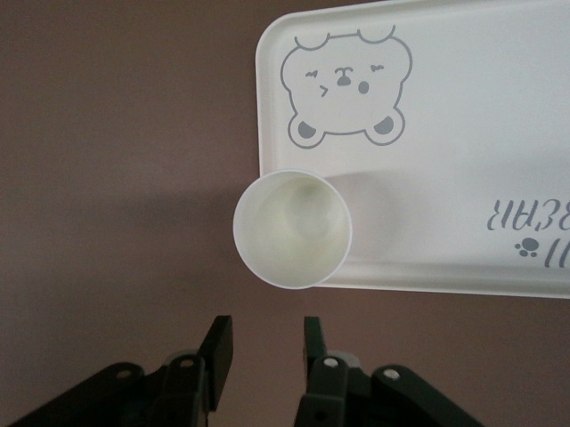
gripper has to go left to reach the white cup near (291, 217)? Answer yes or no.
no
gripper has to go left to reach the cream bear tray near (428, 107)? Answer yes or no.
no
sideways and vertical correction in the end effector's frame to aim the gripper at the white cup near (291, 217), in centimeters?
right by 1.3 cm and up by 5.0 cm
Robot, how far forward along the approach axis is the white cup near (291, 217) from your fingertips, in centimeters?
about 14.1 cm
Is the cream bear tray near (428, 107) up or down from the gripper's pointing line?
up
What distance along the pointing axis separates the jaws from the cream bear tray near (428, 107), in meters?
about 0.113 m
